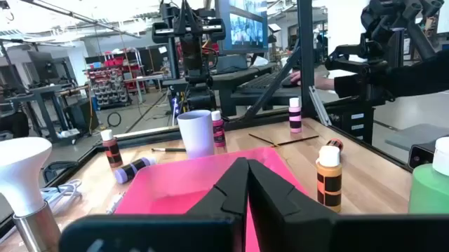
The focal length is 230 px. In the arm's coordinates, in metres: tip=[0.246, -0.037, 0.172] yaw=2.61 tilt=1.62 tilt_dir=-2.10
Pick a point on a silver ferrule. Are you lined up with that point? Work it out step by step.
Silver ferrule: pixel (36, 225)
Going straight down, the gripper lands: below the image
Error right in the image ≈ -0.285 m
Error up in the image ≈ 0.148 m
Image right, in the arm's axes = (cos(yaw), sin(yaw)) = (cos(2.61), sin(2.61)) = (-0.862, 0.507)
Image up, in the arm's axes = (-sin(yaw), cos(yaw)) = (-0.507, -0.862)
Move = error right × image right + error up × image up = -0.285 × (-0.862, 0.507) + 0.148 × (-0.507, -0.862) = (0.171, -0.272) m
Goal = tip + move = (0.246, -0.037) + (0.171, -0.272) = (0.417, -0.309) m
Distance to move = √(0.171² + (-0.272)²) = 0.321 m
Lined up (within 0.02 m)? 0.321 ≥ 0.02, so no
